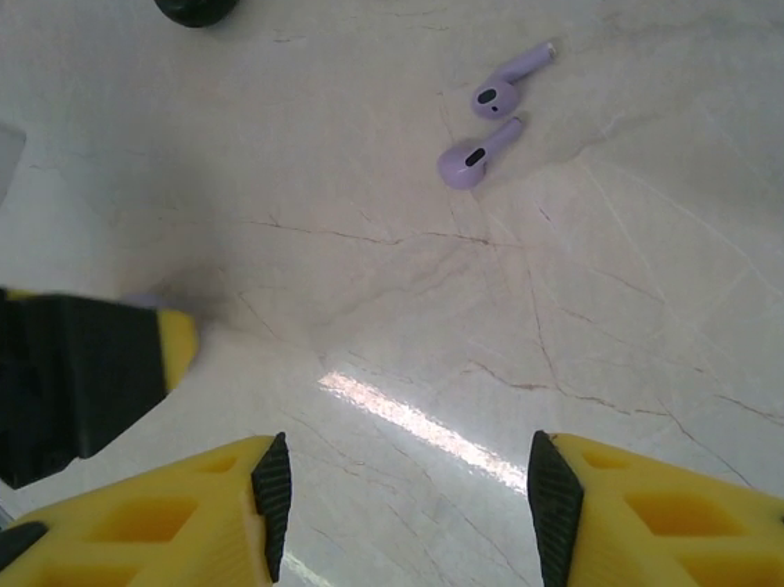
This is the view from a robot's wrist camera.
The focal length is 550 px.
Question: Which way is the pale lavender earbud @ (496, 97) from the gripper, left or right? Answer in JSON.
Answer: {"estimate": "right"}

Question: Tell me the gap between the fingertips and the small lavender earbud @ (463, 162). Give it in inches. Answer in JSON.
Answer: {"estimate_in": 4.6}

Question: How far forward of the tool tip is the pale lavender earbud @ (496, 97), along the tool axis (inches)? Answer in JSON.
Answer: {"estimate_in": 4.6}

